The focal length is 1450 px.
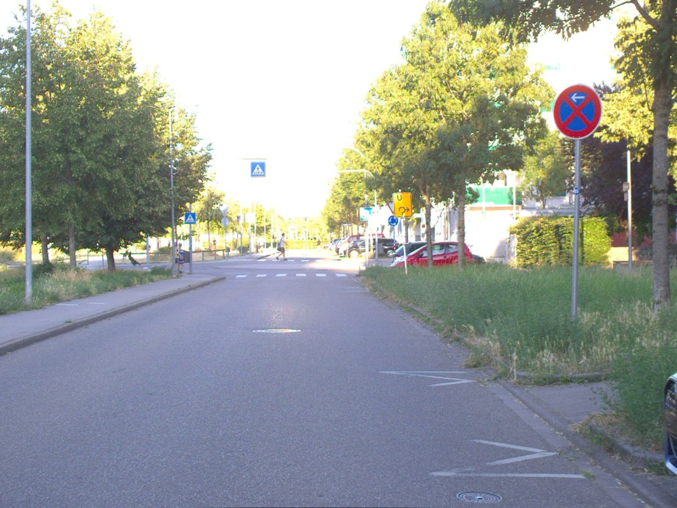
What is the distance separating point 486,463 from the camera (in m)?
9.78

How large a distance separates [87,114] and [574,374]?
30019 mm

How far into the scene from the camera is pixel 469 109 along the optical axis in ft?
136

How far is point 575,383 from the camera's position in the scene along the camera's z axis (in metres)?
14.0

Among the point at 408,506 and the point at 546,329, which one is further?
the point at 546,329

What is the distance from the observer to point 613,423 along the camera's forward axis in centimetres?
1038

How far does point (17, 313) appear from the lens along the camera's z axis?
88.9ft

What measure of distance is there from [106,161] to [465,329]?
918 inches

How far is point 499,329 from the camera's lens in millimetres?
17537

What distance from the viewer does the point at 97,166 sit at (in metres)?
42.5

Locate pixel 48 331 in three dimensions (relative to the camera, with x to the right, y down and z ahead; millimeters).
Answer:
(-4509, 1200, 22414)

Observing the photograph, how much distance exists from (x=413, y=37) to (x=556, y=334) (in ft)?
91.1

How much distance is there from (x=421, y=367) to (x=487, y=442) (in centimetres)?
585

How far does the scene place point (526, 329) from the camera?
51.4 ft

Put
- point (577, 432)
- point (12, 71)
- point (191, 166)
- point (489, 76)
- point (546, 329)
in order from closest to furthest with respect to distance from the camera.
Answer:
point (577, 432) → point (546, 329) → point (489, 76) → point (12, 71) → point (191, 166)

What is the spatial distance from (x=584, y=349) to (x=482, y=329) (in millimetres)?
3988

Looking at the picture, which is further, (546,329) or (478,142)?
(478,142)

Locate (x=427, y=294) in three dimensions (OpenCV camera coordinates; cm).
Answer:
(178, 80, 2896)

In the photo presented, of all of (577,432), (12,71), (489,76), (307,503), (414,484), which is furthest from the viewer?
(12,71)

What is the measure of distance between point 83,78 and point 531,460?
34.8 meters

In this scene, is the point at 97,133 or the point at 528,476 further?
the point at 97,133

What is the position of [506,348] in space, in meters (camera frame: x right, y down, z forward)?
(1.83, 1.03, 15.88)

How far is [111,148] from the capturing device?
4430 cm
